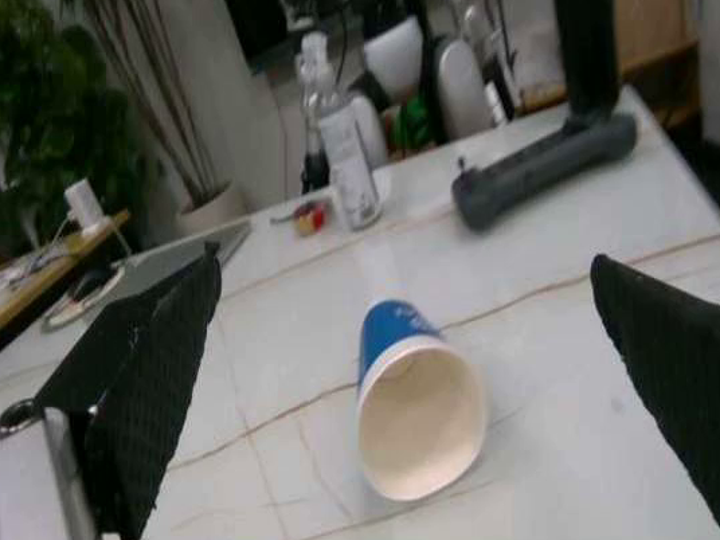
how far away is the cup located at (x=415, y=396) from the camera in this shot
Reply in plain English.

The distance from the camera to the cup located at (x=415, y=396) is 0.31 metres.

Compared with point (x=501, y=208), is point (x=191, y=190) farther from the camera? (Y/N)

Y

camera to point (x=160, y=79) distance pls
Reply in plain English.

The distance from the camera to point (x=160, y=79) is 2.55 metres.

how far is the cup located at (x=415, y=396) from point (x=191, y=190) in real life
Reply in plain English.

A string stretched from point (x=191, y=190) to the cup located at (x=415, y=396) would measure 2.61 metres.

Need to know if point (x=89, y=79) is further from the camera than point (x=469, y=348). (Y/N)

Y

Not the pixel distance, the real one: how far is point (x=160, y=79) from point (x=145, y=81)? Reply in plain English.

The estimated distance from point (x=145, y=81) to point (x=160, y=79) is 0.10 metres.

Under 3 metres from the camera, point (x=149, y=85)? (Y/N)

Y

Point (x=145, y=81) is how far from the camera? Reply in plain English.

The depth of point (x=145, y=81) is 2.56 metres.

